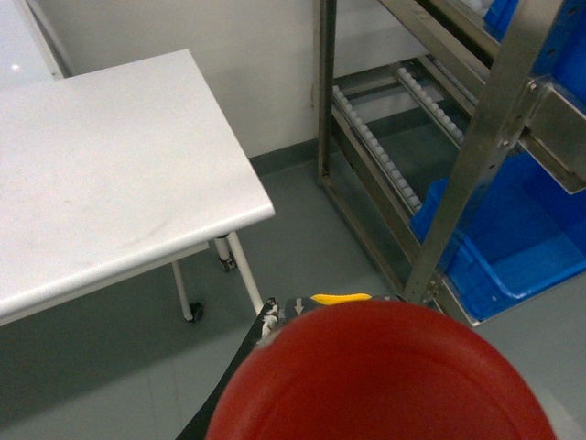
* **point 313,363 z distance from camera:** 7.0 centimeters.
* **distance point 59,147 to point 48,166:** 4.5 centimeters.
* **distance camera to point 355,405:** 6.2 centimeters.
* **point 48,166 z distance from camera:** 55.5 centimeters.
